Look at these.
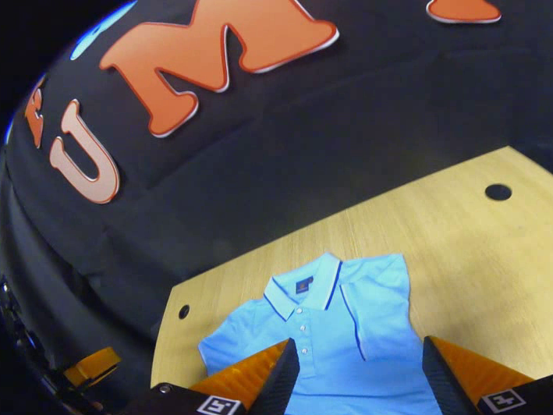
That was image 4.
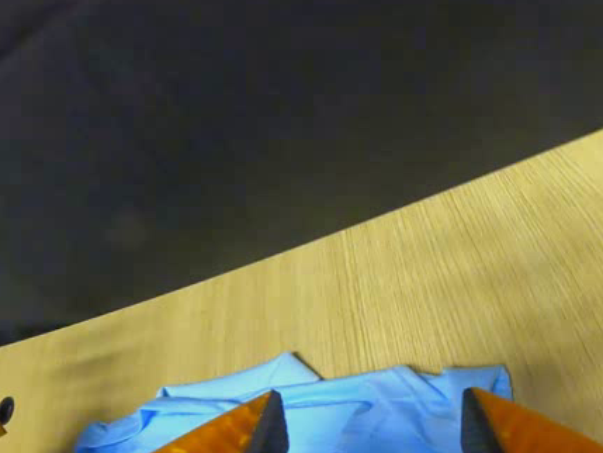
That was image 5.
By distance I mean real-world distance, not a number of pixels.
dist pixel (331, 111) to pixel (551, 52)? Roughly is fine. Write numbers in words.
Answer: One hundred fifty-seven millimetres.
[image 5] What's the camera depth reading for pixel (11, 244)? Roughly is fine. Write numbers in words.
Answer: Three hundred seventy-six millimetres.
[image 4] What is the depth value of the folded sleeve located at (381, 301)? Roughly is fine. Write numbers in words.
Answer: Three hundred nine millimetres.
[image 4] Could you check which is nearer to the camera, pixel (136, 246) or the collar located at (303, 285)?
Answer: The collar located at (303, 285).
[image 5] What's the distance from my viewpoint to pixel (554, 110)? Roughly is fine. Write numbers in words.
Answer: Two hundred ninety-two millimetres.
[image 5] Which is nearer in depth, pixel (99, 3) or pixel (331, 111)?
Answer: Pixel (99, 3).
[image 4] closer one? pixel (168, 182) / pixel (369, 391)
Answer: Pixel (369, 391).
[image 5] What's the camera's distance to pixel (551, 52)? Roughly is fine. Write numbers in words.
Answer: Two hundred forty-six millimetres.
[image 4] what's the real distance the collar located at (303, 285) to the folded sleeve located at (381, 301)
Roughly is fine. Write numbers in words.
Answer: One hundred fifty-eight millimetres.
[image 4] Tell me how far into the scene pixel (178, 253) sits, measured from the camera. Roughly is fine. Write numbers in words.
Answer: Six hundred fifty-five millimetres.
